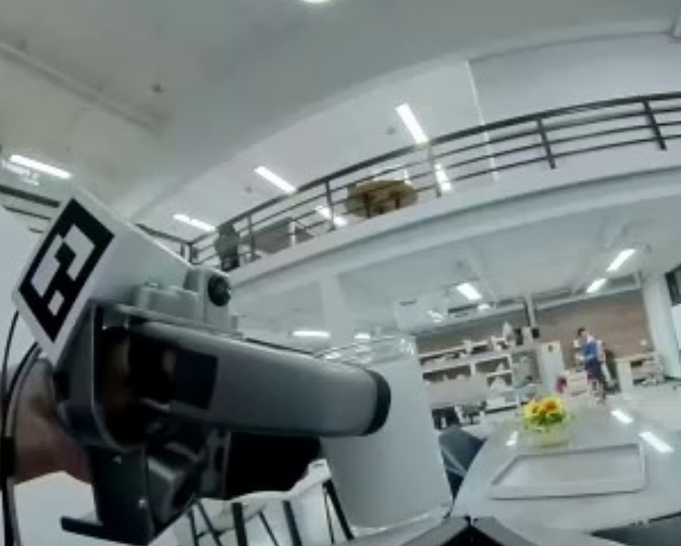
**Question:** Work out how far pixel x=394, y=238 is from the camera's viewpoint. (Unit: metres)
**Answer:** 3.747 m

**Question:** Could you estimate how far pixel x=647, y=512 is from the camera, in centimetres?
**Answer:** 33.7 cm

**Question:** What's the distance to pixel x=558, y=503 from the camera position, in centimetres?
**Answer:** 50.9 cm

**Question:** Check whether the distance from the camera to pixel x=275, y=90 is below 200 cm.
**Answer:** no

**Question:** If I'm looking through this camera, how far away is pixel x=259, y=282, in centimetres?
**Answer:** 453.1 cm

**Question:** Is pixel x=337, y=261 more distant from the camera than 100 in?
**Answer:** yes

